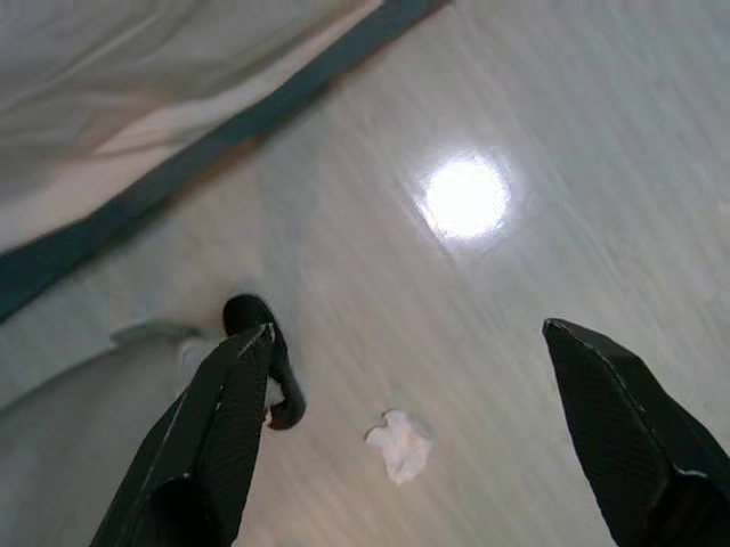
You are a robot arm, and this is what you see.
> From where this photo was taken, how far away is the point at <529, 239>?
~65.1cm
> What's the depth to the point at <522, 435>?
~67.1cm
> Looking at this photo, what's the depth of the point at <457, 423>?
~66.8cm
> What distance separates the point at <295, 483> from the camera?
~67.2cm
